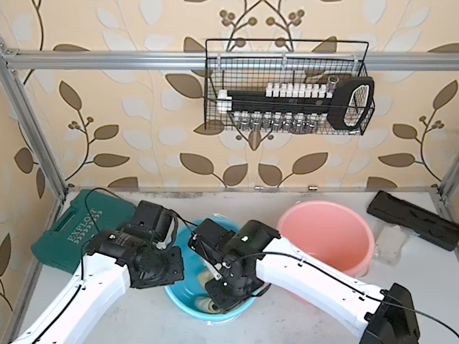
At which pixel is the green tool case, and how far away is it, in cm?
(90, 213), 109.9 cm
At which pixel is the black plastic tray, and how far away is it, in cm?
(444, 233), 109.2 cm
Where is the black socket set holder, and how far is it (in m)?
(346, 101), 0.846 m
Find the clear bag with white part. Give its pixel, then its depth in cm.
(389, 247), 105.1 cm
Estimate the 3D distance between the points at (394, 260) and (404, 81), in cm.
44.6
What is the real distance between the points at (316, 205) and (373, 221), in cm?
28.7
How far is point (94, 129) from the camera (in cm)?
110.6
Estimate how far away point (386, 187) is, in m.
1.253
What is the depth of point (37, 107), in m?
1.049
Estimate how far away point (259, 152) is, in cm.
115.9
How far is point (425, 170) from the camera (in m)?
1.212
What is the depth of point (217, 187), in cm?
126.4
